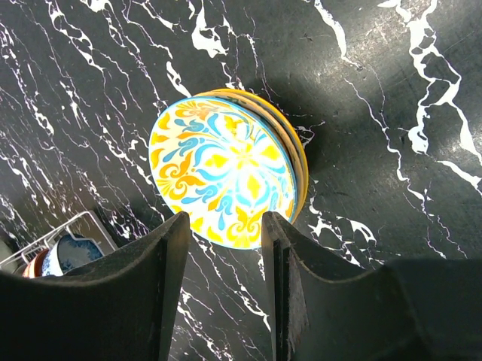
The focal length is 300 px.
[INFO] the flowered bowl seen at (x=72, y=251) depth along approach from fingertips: 124 mm
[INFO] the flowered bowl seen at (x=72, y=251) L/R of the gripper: left
